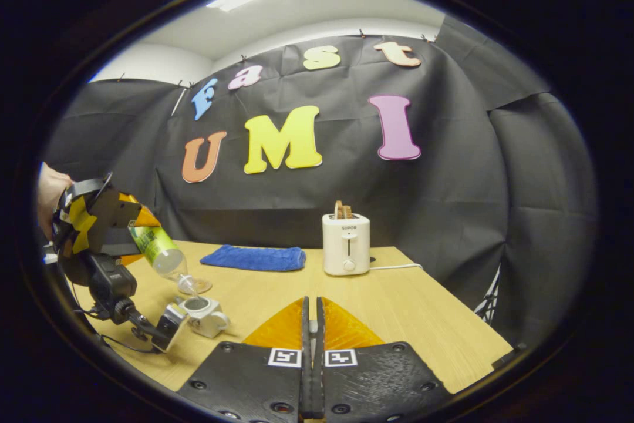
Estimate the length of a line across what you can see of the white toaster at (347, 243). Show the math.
True size ≈ 12.2 cm
Endpoints: (322, 245), (369, 243)
Size in pixels = sqrt((369 - 322)^2 + (245 - 243)^2) = 47 px
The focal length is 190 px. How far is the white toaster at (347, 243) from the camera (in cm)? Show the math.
Distance = focal length * true size / size in pixels = 190 * 12.2 / 47 = 49.3 cm
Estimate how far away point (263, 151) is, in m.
0.746
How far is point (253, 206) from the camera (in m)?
0.751
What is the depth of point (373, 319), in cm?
26.1
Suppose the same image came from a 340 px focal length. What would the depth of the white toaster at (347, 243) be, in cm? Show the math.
Distance = focal length * true size / size in pixels = 340 * 12.2 / 47 = 88.3 cm
